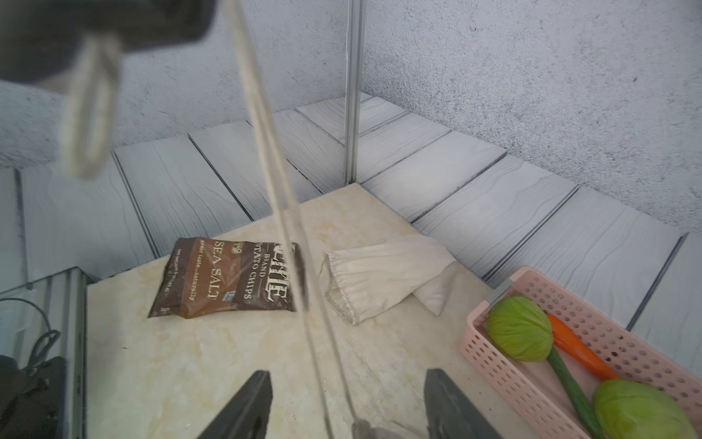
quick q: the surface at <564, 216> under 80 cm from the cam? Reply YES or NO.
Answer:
YES
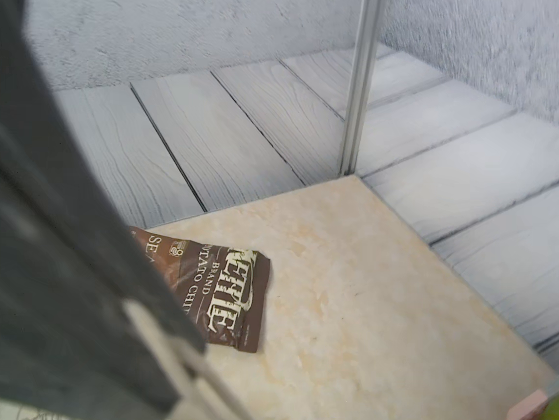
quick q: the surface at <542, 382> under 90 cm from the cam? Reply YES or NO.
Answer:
YES
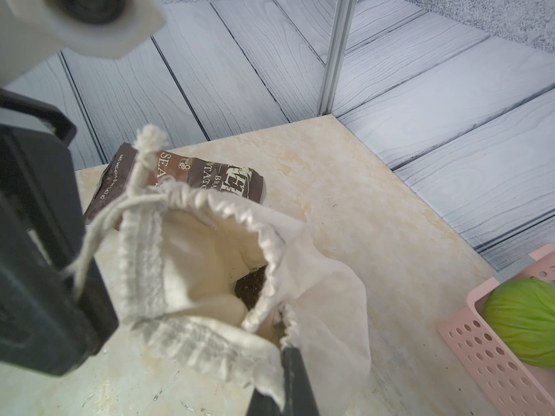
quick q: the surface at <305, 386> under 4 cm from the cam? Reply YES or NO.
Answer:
NO
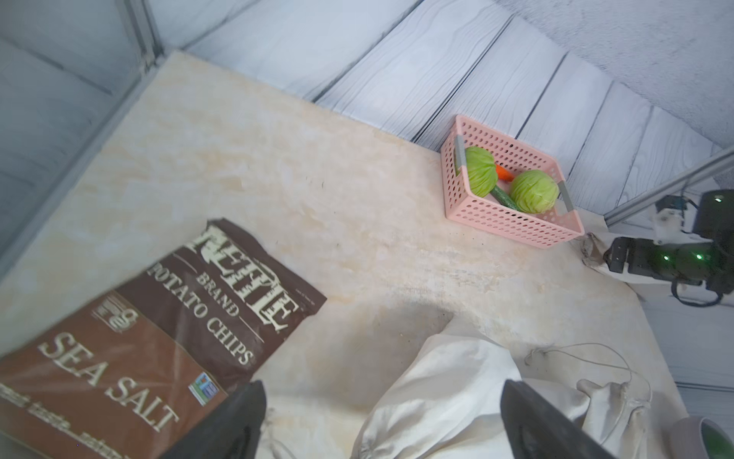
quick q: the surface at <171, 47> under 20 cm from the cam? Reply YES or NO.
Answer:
NO
